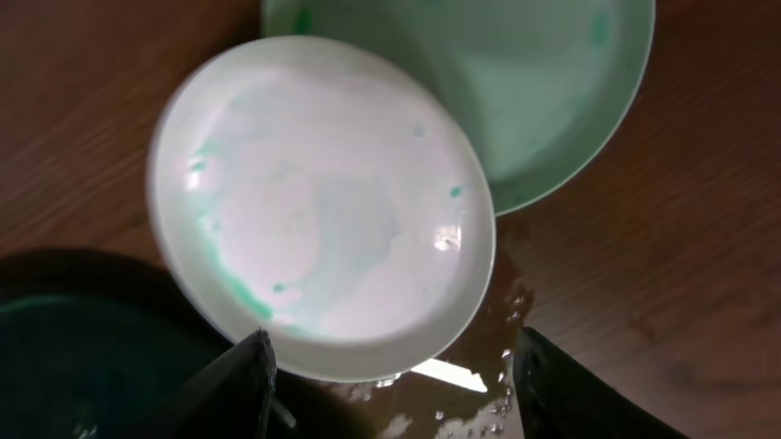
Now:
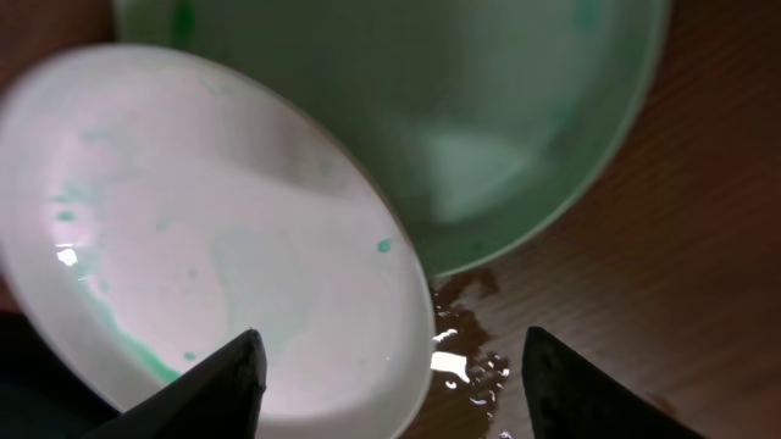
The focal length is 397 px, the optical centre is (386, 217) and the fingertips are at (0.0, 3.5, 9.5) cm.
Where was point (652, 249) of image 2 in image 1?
[638, 206]
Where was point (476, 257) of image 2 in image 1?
[517, 206]
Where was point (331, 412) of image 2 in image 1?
[392, 333]
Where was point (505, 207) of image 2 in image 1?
[538, 170]
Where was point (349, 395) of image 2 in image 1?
[409, 317]
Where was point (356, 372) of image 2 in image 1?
[418, 298]
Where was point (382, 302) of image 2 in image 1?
[445, 239]
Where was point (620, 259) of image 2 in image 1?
[616, 212]
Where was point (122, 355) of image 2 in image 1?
[220, 286]
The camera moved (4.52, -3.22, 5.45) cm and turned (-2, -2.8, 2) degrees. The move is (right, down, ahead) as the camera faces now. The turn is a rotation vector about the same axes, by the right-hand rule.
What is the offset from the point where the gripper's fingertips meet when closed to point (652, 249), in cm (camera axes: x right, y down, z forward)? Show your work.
Match in image 1: (638, 206)
Lens distortion: small
With the camera's turn undone = (638, 206) rotated by (2, 2.8, -2) degrees = (666, 182)
Shift in y = 182 - 249 = -67 px
Pixels from centre = 182 - 217 = -35 px
Depth = (focal length * move down - pixels from centre * move ahead) / shift = (397 * (-3.22) - (-35) * 5.45) / (-67) = (-1278.34 - (-190.75)) / (-67) = -1087.59 / (-67) = 16.2 cm
Right of the camera = (x - centre x) * depth / focal length = (652 - 386) * 16.2 / 397 = 10.9 cm
Down from the camera = (y - centre y) * depth / focal length = (249 - 217) * 16.2 / 397 = 1.3 cm
From the fingertips = (right, down, depth) - fingertips = (10.9, 1.3, 16.2) - (0.0, 3.5, 9.5) = (10.9, -2.2, 6.7) cm
Between the fingers? no
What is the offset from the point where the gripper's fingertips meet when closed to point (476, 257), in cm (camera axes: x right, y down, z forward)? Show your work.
Match in image 1: (517, 206)
Lens distortion: small
With the camera's turn undone = (517, 206) rotated by (2, 2.8, -2) degrees = (538, 187)
Shift in y = 187 - 257 = -70 px
Pixels from centre = 187 - 217 = -30 px
Depth = (focal length * move down - pixels from centre * move ahead) / shift = (397 * (-3.22) - (-30) * 5.45) / (-70) = (-1278.34 - (-163.5)) / (-70) = -1114.84 / (-70) = 15.9 cm
Right of the camera = (x - centre x) * depth / focal length = (476 - 386) * 15.9 / 397 = 3.6 cm
Down from the camera = (y - centre y) * depth / focal length = (257 - 217) * 15.9 / 397 = 1.6 cm
From the fingertips = (right, down, depth) - fingertips = (3.6, 1.6, 15.9) - (0.0, 3.5, 9.5) = (3.6, -1.9, 6.4) cm
Between the fingers? no
